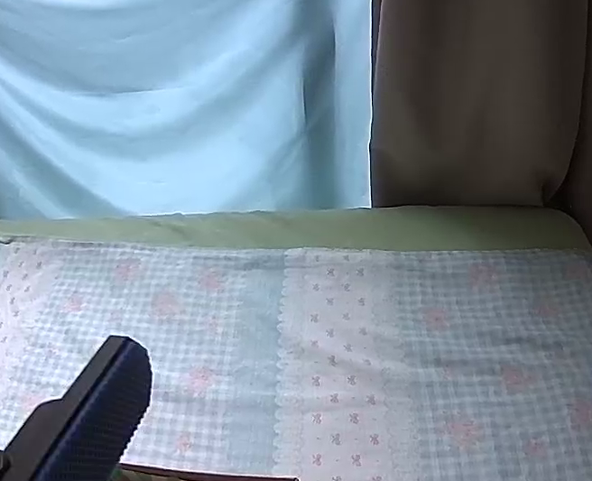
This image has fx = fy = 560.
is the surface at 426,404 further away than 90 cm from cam No
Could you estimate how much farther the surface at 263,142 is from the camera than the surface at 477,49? Roughly 40.7 cm
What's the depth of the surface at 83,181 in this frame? Roughly 130.4 cm
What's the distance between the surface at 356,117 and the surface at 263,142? Roughly 21.2 cm
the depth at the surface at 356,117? Roughly 116.8 cm
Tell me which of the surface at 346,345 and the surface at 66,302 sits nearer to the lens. The surface at 346,345
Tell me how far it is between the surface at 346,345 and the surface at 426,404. Roughly 14.9 cm
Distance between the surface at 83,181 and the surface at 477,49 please Roughly 96.8 cm
